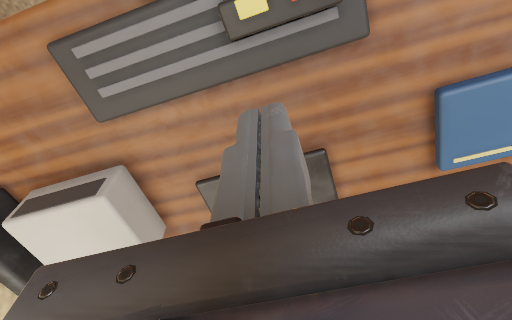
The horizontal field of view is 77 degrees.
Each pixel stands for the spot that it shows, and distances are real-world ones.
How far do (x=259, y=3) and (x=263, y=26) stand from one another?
30 mm

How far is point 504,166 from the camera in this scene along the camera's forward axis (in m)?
0.060

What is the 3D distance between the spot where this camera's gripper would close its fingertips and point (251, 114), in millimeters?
12

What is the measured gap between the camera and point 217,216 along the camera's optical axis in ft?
0.312

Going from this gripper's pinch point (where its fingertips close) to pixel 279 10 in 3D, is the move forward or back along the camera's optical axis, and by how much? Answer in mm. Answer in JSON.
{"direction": "forward", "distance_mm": 263}

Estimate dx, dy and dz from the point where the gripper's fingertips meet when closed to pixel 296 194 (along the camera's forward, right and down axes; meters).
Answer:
(-0.063, 0.007, 0.027)

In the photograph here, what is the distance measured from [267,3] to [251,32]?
4.2 cm

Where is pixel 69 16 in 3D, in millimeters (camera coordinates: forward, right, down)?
(466, -271, -208)

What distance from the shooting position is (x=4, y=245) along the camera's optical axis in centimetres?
61.6

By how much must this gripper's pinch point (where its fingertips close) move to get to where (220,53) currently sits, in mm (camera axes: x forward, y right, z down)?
(314, -57, -138)

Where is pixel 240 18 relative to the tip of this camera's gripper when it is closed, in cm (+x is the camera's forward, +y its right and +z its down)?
(26.5, -2.5, -16.8)

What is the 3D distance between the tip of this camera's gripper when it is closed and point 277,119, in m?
0.023

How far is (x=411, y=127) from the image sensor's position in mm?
557

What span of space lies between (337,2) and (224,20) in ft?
0.486

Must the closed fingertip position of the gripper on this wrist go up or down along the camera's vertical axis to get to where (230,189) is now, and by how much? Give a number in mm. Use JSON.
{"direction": "down", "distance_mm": 27}

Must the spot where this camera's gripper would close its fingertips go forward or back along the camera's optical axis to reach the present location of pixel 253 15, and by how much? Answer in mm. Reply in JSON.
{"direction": "forward", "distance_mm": 263}

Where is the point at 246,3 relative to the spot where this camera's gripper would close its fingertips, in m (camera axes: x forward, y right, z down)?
(0.255, -0.017, -0.182)

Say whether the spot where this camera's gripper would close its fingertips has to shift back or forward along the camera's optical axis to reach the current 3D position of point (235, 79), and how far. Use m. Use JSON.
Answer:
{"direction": "forward", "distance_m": 0.345}

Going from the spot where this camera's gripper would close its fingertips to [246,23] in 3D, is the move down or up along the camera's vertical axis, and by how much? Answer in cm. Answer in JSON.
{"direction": "up", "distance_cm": 16.5}

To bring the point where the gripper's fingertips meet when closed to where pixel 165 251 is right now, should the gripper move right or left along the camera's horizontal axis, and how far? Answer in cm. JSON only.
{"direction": "left", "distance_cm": 2.5}
